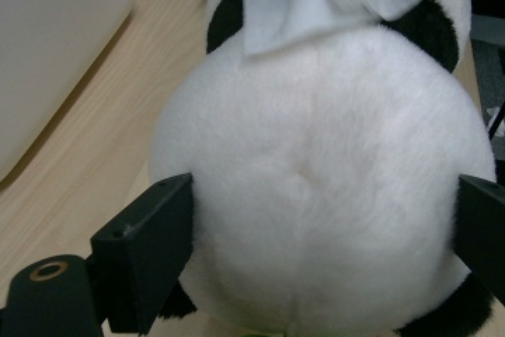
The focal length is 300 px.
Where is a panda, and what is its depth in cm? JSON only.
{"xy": [320, 184], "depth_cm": 7.9}
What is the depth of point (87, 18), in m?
0.234
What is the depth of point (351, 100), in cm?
7.9
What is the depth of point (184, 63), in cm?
26.3
